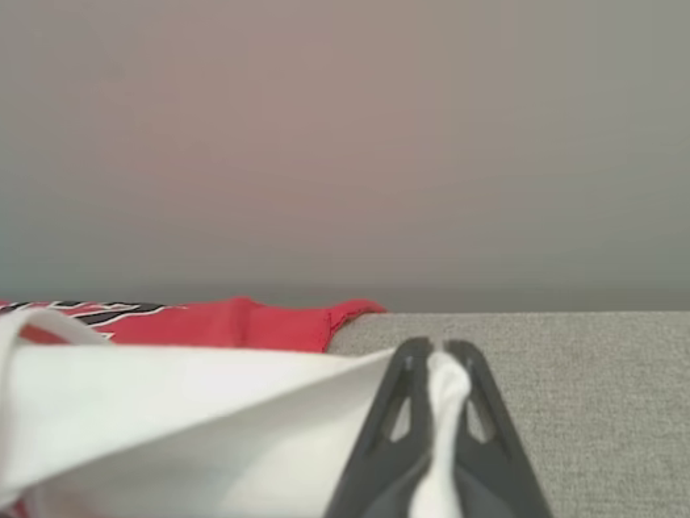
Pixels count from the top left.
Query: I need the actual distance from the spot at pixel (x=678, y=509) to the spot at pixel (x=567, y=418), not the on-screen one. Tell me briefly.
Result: roughly 0.045 m
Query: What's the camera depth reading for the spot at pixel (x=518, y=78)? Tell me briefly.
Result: Roughly 0.291 m.
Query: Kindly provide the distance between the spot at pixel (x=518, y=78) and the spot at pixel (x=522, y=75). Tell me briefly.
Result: The distance is about 0.002 m.
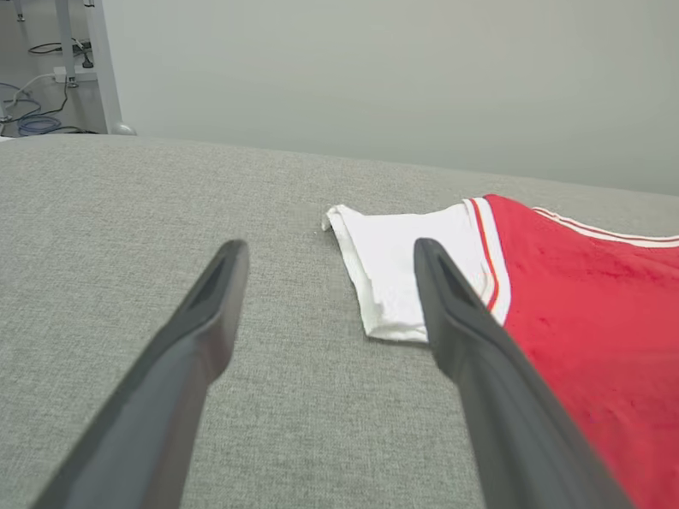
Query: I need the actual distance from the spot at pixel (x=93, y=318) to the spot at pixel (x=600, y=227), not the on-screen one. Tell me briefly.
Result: roughly 0.381 m
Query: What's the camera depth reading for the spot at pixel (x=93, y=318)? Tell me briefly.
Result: Roughly 0.217 m.
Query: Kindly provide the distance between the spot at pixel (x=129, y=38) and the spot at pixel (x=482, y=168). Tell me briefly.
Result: The distance is about 0.565 m.
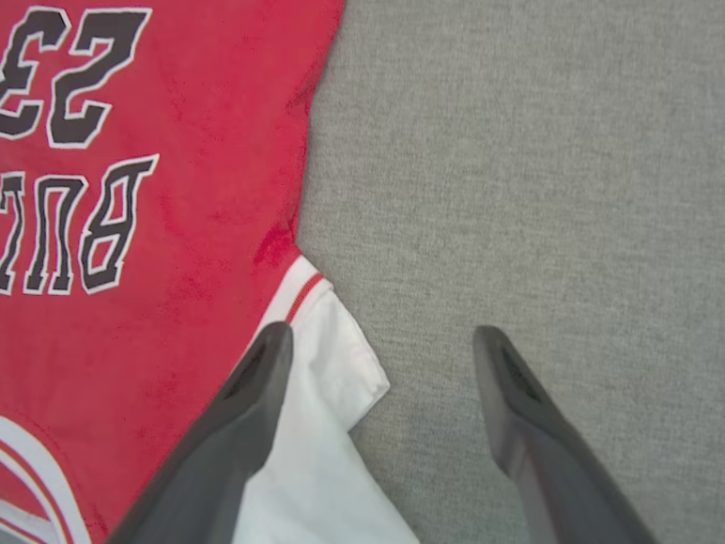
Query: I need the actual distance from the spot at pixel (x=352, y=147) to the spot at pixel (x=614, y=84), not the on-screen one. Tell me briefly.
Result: roughly 0.112 m
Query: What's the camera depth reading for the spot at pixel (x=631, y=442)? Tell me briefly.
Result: Roughly 0.163 m.
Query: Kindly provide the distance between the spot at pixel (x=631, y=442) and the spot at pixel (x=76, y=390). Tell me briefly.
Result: The distance is about 0.238 m.
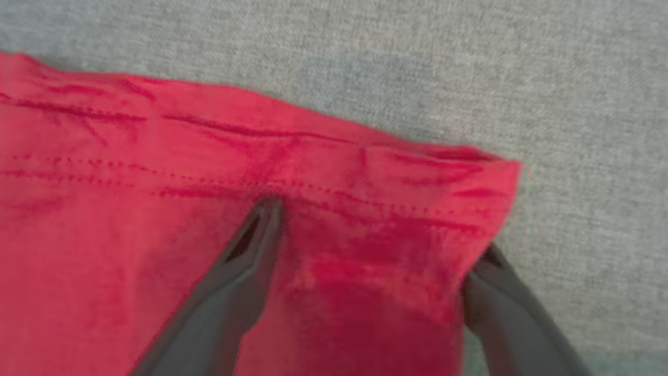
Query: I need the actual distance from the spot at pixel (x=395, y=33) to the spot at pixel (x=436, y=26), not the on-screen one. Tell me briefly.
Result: roughly 0.012 m
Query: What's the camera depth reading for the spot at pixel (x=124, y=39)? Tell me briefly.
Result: Roughly 0.130 m.
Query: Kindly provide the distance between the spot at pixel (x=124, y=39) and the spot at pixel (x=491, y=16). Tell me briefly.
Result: The distance is about 0.117 m.
